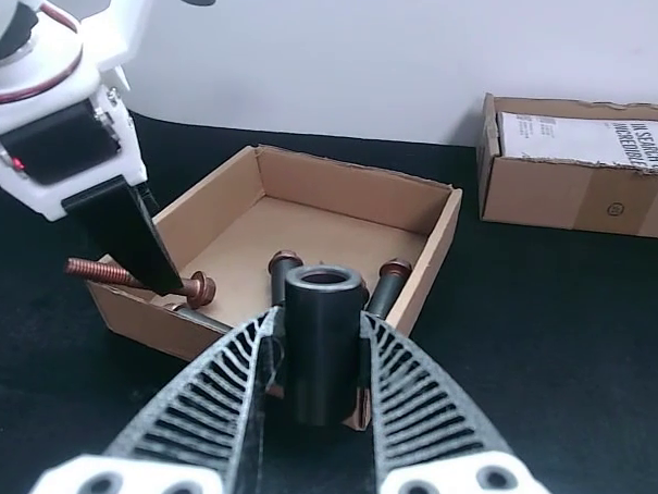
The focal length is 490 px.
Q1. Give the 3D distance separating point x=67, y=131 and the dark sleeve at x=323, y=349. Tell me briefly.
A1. 4.7 inches

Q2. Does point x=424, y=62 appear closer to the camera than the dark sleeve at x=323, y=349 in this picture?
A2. no

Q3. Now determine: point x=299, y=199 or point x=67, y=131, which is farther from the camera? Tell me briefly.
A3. point x=299, y=199

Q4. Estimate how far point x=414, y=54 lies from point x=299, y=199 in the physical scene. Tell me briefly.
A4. It comes to 6.1 inches.

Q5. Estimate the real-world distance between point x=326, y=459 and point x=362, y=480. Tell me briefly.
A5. Straight line: 0.7 inches.

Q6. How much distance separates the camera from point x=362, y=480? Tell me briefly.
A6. Maybe 8.2 inches.

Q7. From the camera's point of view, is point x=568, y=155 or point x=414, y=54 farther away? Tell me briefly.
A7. My answer is point x=414, y=54.

